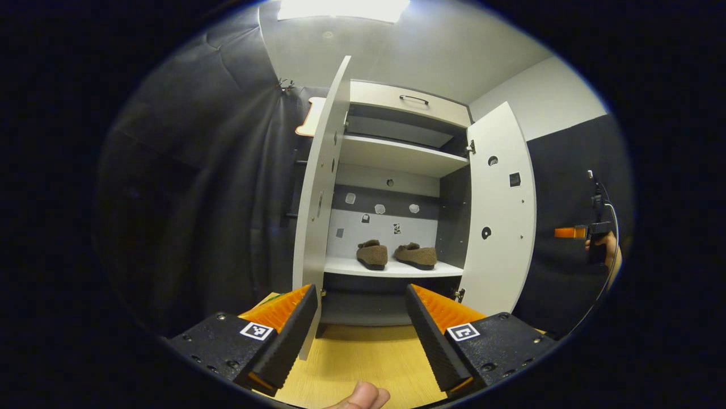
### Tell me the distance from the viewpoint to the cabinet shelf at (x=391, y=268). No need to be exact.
About 55 cm

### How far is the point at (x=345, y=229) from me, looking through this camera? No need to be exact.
About 75 cm

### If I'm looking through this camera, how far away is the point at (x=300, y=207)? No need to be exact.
About 24 cm

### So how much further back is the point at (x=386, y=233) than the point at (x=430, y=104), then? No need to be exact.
About 20 cm

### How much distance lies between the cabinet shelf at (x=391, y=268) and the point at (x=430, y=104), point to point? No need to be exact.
About 70 cm

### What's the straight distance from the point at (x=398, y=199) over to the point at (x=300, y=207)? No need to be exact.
About 59 cm

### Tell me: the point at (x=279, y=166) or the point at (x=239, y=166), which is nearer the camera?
The point at (x=239, y=166)

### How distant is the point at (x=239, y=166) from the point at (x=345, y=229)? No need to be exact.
About 56 cm

